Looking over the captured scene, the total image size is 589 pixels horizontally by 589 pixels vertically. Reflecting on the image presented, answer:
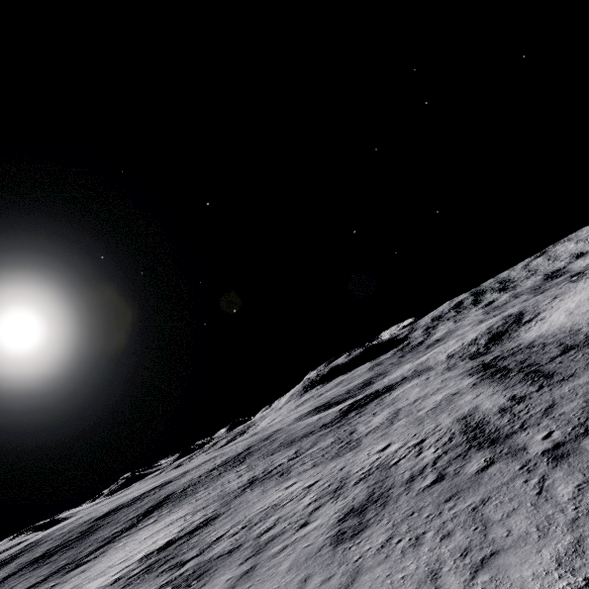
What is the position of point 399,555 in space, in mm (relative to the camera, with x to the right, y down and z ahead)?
(3233, 8148, 9855)

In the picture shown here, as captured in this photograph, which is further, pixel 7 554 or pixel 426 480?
pixel 7 554

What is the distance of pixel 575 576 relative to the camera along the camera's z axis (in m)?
6.50

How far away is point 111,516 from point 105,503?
29728 millimetres

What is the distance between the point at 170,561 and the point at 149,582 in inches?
79.2

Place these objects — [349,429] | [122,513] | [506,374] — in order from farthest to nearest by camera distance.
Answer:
[122,513], [349,429], [506,374]

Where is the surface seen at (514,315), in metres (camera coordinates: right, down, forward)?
(36.16, 3.68, 53.19)

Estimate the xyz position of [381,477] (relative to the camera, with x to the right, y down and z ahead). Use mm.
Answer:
(4667, 9963, 17156)

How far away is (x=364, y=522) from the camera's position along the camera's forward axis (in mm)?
13120

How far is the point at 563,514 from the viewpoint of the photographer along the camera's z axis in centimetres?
842

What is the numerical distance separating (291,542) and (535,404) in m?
14.2

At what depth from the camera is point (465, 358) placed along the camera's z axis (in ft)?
145

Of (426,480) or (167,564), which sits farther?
(167,564)

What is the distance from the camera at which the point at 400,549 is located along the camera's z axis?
33.3ft

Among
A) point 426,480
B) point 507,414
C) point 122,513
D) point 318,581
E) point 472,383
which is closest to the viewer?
point 318,581

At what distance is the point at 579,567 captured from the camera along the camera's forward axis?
667cm

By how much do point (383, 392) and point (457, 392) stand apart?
22088mm

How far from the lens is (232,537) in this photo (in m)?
19.1

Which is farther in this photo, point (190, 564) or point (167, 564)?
point (167, 564)

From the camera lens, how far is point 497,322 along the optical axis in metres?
55.7

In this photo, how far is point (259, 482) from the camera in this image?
29518 mm

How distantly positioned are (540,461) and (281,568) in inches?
417

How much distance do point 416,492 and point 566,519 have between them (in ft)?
20.6
